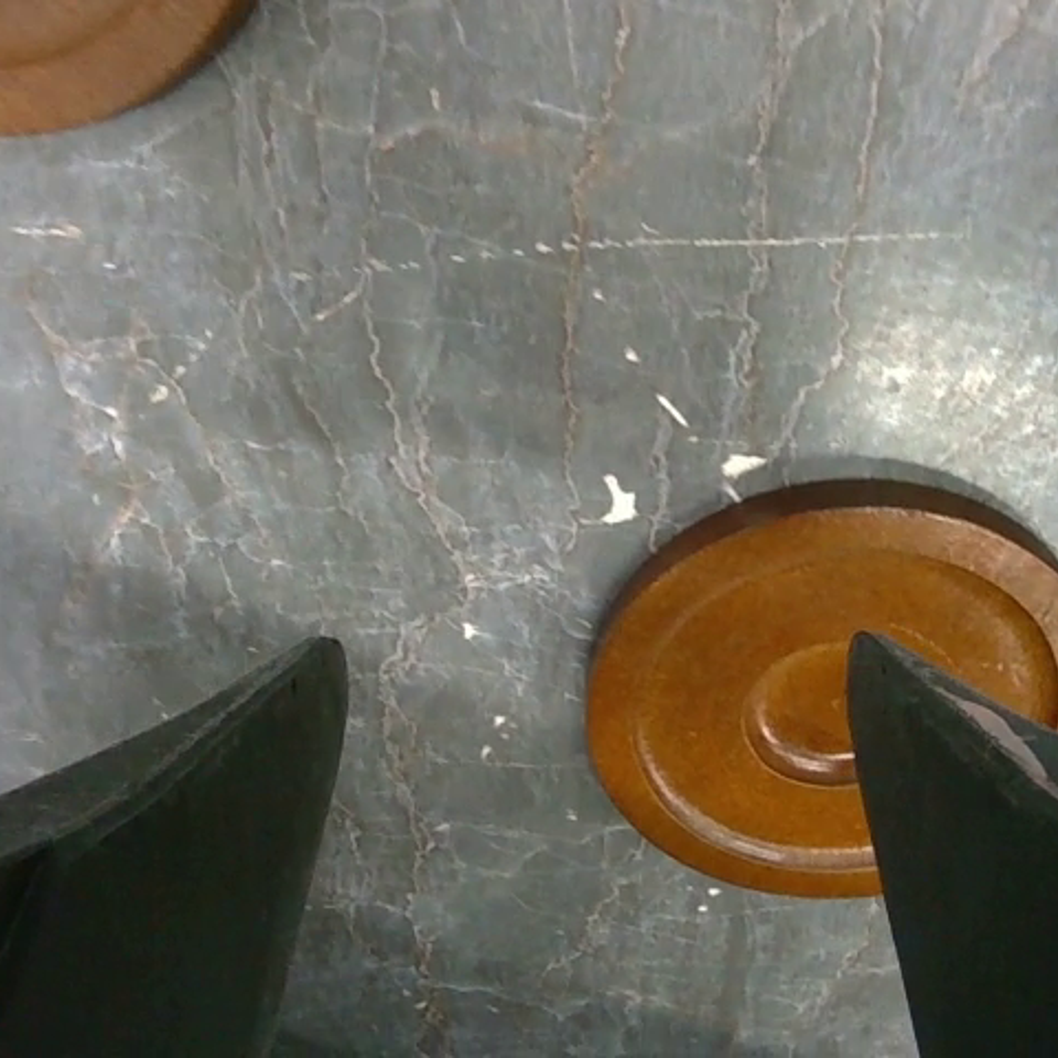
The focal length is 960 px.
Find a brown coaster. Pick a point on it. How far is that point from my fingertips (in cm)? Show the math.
Where the fingertips would meet: at (590, 651), depth ~ 14.9 cm
Brown coaster: at (832, 560), depth ~ 18.3 cm
Ahead = object depth - fingertip depth = 18.3 - 14.9 = 3.4 cm
Right of the fingertips ~ 4.6 cm
Down from the fingertips ~ -1.3 cm
Distance = sqrt(ahead**2 + right**2 + down**2) = sqrt(3.4**2 + 4.6**2 + (-1.3)**2) = 5.9 cm
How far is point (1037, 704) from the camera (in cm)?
19.9
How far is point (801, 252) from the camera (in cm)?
16.2
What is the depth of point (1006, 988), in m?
0.090
